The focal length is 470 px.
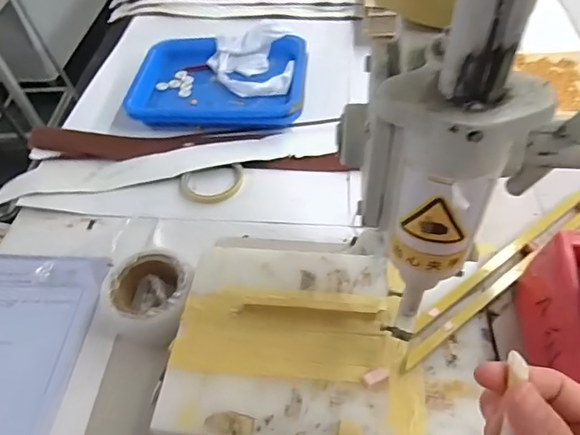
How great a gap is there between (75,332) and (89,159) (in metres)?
0.276

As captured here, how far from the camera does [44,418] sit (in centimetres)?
46.3

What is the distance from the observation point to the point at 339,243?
595 mm

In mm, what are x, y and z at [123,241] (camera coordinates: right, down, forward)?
(-212, 31, 593)

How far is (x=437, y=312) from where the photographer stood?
0.447 m

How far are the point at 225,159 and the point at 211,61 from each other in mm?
229

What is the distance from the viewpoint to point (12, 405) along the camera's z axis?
0.472 metres

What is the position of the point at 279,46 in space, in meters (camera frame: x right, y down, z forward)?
(-0.018, -0.296, 0.815)

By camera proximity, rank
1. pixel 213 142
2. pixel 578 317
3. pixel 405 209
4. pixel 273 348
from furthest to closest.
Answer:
pixel 213 142
pixel 273 348
pixel 578 317
pixel 405 209

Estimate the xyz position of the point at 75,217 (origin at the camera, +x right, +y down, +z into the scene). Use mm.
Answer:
(-293, 0, 635)

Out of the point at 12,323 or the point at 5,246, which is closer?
the point at 12,323

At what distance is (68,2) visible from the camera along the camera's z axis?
6.002 feet

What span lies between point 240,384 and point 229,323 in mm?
63

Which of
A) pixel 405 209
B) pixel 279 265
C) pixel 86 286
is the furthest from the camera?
pixel 86 286

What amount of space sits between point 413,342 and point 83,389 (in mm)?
337

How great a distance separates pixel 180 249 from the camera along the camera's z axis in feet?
1.957

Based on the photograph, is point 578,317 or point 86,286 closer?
point 578,317

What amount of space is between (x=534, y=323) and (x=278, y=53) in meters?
0.598

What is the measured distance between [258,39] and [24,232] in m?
0.481

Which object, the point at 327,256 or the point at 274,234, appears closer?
the point at 327,256

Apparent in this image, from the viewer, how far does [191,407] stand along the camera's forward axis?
0.409m

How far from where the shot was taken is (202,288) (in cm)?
48.7

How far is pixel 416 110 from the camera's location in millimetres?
241
